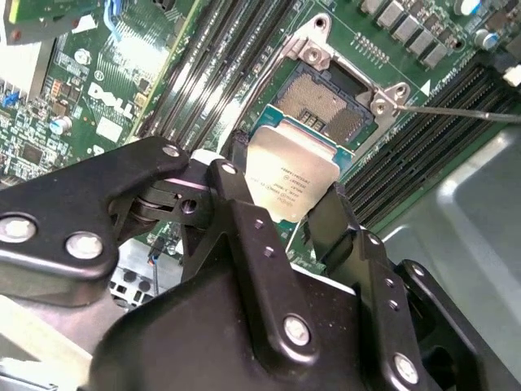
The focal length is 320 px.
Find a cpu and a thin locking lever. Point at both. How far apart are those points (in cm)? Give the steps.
Cpu: pixel (294, 181), depth ≈ 15.1 cm
Thin locking lever: pixel (456, 112), depth ≈ 13.8 cm
Difference in the image plane ≈ 7.5 cm
Depth difference = 15.1 - 13.8 = 1.3 cm
Distance = sqrt(difference in the image plane^2 + depth difference^2) = sqrt(7.5^2 + 1.3^2) = 7.6 cm
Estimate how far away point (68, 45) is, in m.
0.166
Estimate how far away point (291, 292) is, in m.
0.071
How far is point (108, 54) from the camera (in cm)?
16.8
